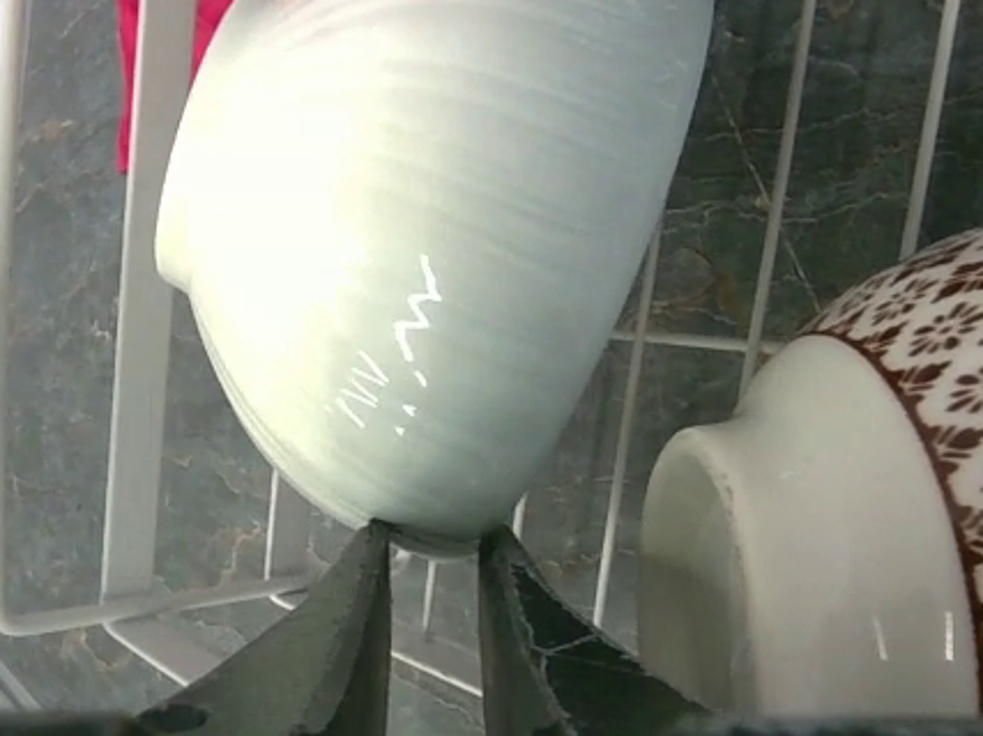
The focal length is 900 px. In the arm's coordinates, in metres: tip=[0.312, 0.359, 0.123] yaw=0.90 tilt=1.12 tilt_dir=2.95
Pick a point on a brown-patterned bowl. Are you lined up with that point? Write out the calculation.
Brown-patterned bowl: at (931, 520)
Where the gripper would land if lowered straight down: (435, 555)
Offset right in the image ≈ 0.081 m
Offset up in the image ≈ 0.009 m
Image right, in the arm's axes = (cos(yaw), sin(yaw)) = (cos(0.90), sin(0.90)) = (0.622, 0.783)
Image up, in the arm's axes = (-sin(yaw), cos(yaw)) = (-0.783, 0.622)
Move = offset right × image right + offset up × image up = 0.081 × (0.622, 0.783) + 0.009 × (-0.783, 0.622) = (0.043, 0.069) m
Target = tip + move = (0.312, 0.359) + (0.043, 0.069) = (0.355, 0.428) m
Length of the move = √(0.043² + 0.069²) = 0.081 m
Lined up (within 0.02 m)? 0.081 ≥ 0.02, so no
